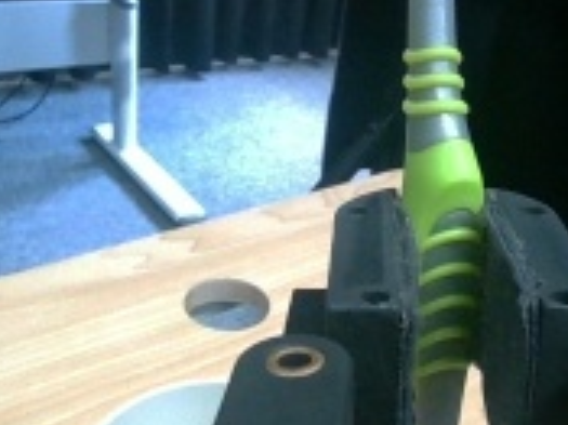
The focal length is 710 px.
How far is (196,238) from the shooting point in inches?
18.93

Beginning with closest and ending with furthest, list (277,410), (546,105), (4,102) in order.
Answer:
(277,410) → (546,105) → (4,102)

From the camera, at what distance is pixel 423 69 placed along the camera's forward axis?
0.101 m

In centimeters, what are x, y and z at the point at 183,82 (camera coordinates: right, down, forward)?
(-32.5, -43.1, 242.2)

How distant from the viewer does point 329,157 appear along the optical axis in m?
1.806

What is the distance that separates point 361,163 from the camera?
5.441 feet

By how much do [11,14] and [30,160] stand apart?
391mm

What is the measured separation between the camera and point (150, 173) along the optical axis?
1.765 meters

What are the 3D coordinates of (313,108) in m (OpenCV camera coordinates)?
(0.104, -0.344, 2.362)

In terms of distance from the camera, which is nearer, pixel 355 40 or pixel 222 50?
pixel 355 40

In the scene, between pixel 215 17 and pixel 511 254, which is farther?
pixel 215 17

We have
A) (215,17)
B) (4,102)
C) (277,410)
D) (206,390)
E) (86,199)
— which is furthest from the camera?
(215,17)

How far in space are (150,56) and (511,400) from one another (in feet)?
7.917

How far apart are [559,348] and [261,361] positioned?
0.107 feet

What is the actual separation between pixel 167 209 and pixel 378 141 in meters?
0.511

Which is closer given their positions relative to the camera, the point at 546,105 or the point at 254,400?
the point at 254,400

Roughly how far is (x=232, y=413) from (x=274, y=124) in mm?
2151

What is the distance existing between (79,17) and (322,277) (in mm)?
1385

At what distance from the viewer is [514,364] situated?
0.260ft

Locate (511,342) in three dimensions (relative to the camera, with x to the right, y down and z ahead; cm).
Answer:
(2.7, 1.6, 8.1)

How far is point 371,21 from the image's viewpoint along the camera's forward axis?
5.454 feet

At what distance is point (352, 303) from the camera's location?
3.08 inches

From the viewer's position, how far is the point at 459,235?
0.319 feet
